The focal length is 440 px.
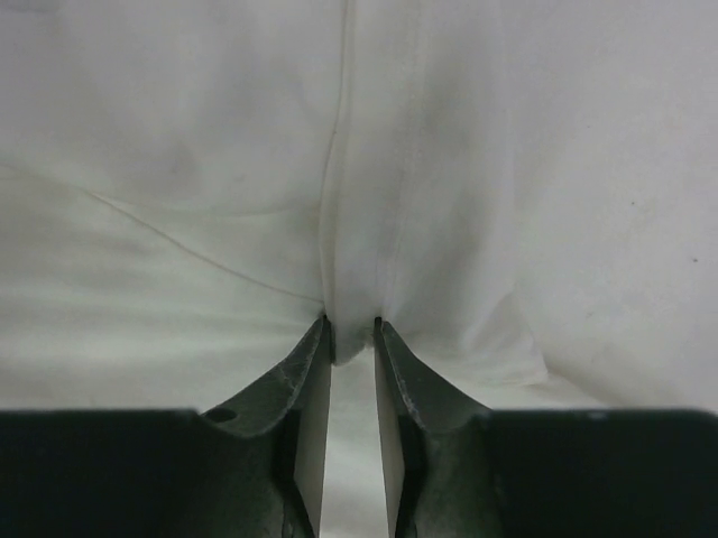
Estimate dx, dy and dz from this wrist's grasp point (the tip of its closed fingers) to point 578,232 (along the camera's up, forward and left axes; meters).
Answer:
(0.034, 0.007, -0.081)

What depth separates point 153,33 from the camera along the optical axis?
11.1 cm

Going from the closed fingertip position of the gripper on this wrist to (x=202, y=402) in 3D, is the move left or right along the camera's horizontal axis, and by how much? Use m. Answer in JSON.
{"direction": "left", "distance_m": 0.054}

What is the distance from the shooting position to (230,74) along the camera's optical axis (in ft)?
0.38

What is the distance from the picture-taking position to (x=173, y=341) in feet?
0.48

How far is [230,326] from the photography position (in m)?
0.14

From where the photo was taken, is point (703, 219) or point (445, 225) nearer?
point (445, 225)

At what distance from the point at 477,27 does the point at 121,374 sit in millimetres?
156

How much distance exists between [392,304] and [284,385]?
0.206 feet

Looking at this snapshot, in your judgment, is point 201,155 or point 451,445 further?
point 201,155

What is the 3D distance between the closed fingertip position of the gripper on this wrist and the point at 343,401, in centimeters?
3.4

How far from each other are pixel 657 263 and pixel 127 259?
0.616ft

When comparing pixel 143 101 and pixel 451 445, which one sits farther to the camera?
pixel 143 101

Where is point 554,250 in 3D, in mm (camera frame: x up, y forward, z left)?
(7, 157, -71)

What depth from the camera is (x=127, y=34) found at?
110 millimetres

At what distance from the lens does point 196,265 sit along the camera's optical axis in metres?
0.14

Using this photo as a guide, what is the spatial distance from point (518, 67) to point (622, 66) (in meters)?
0.04

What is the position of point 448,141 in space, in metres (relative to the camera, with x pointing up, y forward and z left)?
(0.038, 0.131, -0.027)

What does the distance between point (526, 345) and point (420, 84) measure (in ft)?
0.34

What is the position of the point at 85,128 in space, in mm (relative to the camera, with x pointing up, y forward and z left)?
(38, 116, 72)

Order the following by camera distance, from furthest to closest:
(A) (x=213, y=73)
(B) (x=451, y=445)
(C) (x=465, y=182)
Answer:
(C) (x=465, y=182) → (A) (x=213, y=73) → (B) (x=451, y=445)

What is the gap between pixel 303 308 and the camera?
143mm

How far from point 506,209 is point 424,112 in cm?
4.2

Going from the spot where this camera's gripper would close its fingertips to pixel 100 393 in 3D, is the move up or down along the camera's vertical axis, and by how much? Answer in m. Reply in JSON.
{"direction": "down", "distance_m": 0.022}

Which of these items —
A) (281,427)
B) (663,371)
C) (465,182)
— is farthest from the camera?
(663,371)

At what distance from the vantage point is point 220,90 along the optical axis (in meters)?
0.12

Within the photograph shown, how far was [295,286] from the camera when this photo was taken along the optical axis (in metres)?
0.14
